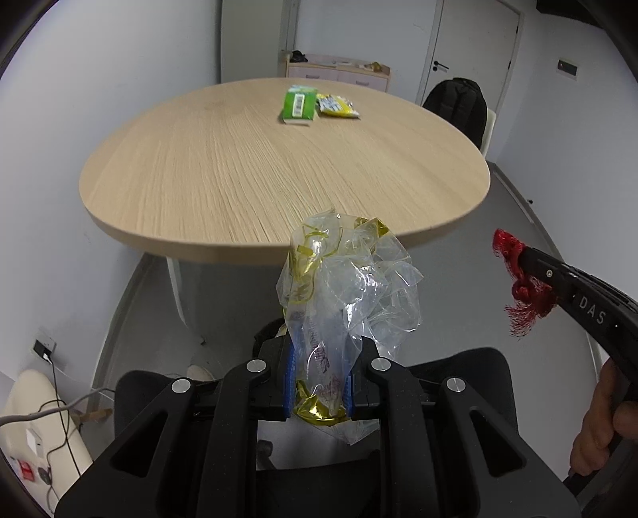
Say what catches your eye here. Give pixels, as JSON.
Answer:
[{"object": "crumpled clear bag", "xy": [347, 287]}]

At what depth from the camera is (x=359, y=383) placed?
0.242 feet

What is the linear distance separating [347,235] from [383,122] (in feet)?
1.245

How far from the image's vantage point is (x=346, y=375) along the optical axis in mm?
81

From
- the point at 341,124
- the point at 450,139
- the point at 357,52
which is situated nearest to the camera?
the point at 341,124

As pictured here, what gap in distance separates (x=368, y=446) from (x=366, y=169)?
2.681 ft

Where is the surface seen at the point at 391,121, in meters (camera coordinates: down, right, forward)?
(-0.267, 0.143, 0.395)

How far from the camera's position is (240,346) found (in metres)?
0.832

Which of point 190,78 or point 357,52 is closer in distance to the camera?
point 190,78

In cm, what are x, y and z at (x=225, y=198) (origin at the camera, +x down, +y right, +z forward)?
(-5.5, -7.9, 19.7)

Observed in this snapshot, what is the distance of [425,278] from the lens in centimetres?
110.8

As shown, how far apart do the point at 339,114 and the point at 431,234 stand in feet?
0.927

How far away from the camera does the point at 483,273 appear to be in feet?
3.833

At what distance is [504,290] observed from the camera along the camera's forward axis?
3.630ft

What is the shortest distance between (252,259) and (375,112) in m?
0.432

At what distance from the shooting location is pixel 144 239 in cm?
16.4

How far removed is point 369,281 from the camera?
9.1 centimetres

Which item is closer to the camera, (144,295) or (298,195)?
(298,195)
